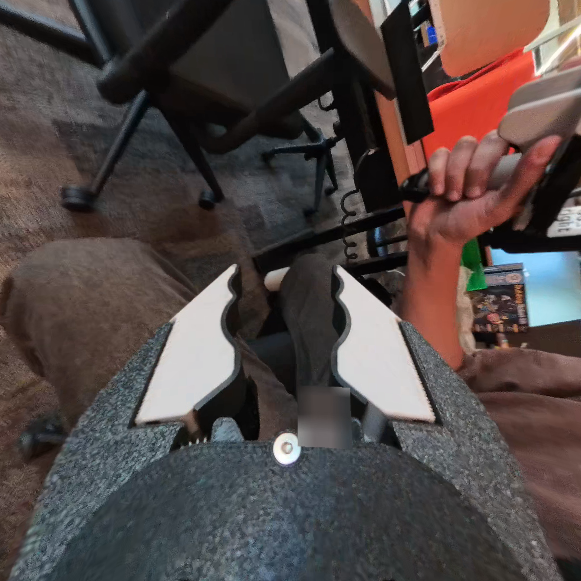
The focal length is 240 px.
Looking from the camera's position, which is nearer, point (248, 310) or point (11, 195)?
point (11, 195)

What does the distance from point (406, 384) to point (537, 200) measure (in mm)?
238

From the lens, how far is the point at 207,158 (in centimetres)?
97.6

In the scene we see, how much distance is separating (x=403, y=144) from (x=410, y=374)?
25.17 inches

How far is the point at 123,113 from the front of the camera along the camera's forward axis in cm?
75.3

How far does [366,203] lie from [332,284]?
25.00 inches

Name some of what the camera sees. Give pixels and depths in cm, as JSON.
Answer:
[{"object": "black desk leg", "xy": [378, 182], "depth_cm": 64.2}, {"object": "grey leg", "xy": [301, 308], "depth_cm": 45.5}, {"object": "black office chair", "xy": [176, 78], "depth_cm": 38.7}, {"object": "brown trouser knee", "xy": [88, 301], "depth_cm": 21.8}]

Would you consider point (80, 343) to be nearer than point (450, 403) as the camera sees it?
No

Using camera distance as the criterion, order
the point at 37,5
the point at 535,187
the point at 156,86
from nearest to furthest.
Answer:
the point at 535,187, the point at 156,86, the point at 37,5

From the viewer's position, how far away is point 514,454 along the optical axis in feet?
0.81

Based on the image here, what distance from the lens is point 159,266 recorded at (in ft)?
0.92

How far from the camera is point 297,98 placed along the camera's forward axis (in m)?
0.41

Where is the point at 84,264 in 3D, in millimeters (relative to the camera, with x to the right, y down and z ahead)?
(-195, -24, 231)

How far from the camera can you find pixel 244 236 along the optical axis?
1066 millimetres

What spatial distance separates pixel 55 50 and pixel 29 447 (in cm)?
96.8

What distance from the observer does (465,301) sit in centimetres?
86.1

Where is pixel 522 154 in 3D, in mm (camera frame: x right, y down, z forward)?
(189, -111, 199)

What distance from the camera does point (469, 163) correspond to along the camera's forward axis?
9.05 inches
